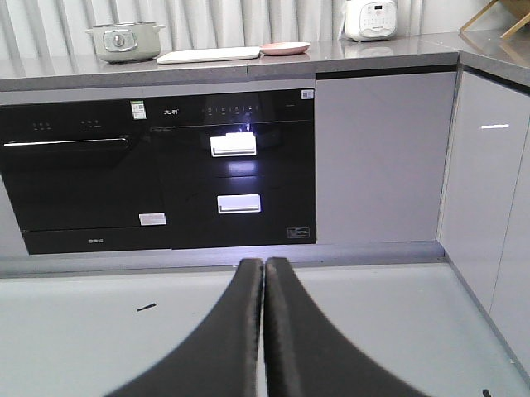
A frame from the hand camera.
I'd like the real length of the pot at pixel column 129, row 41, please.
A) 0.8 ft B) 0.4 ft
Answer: A)
